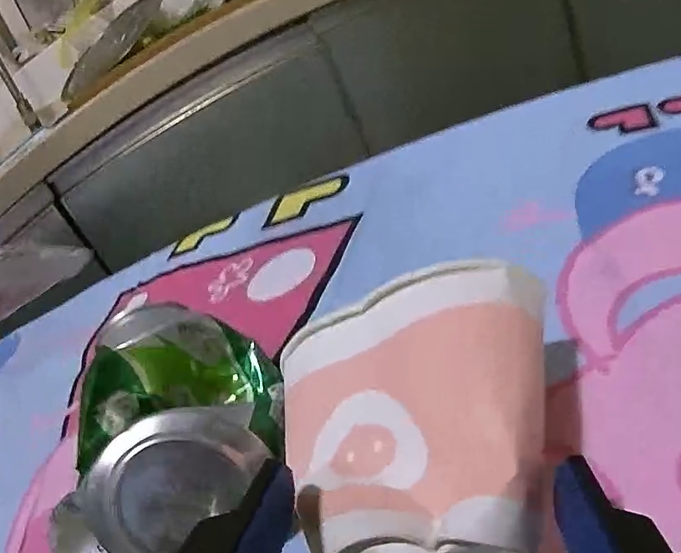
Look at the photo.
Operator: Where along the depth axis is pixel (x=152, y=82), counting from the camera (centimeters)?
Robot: Around 55.3 centimeters.
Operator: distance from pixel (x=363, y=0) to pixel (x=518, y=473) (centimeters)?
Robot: approx 62.7 centimeters
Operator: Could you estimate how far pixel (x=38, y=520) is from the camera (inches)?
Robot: It's 8.7 inches away.
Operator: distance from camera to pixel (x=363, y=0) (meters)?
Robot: Estimated at 0.586 meters.
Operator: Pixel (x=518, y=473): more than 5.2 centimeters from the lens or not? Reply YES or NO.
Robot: YES.
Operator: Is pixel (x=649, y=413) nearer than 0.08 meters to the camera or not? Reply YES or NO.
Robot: NO.
